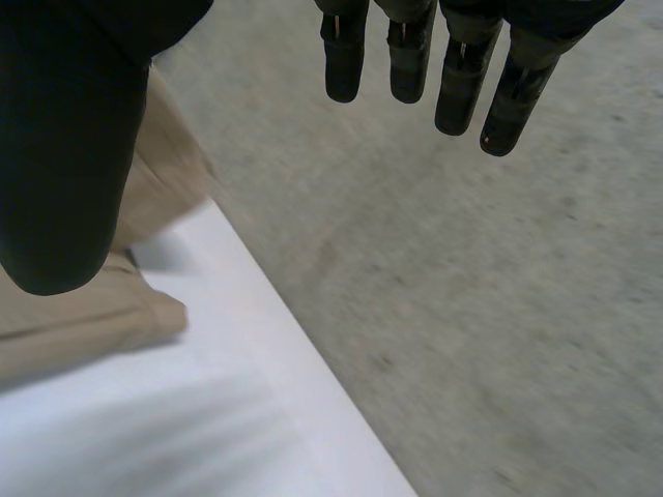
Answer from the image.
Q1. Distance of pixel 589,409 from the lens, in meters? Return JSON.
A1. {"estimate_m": 0.483}

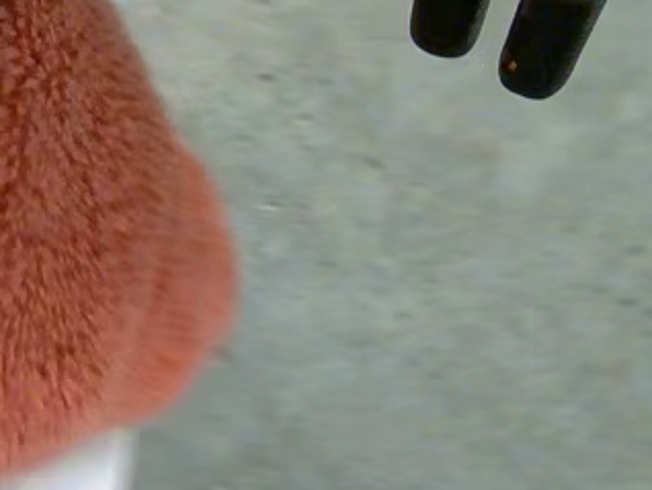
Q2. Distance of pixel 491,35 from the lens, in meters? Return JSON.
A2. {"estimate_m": 0.509}

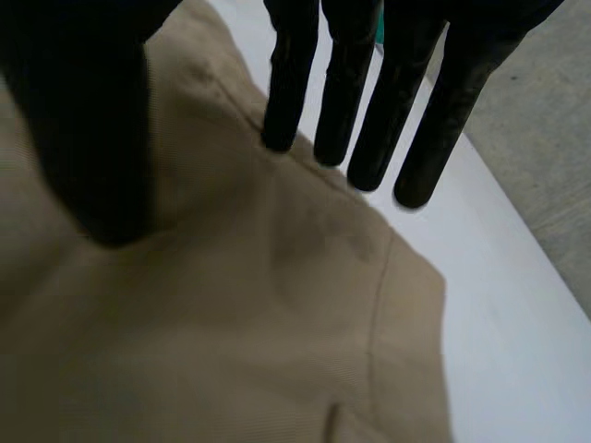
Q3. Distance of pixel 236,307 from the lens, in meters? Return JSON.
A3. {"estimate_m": 0.144}

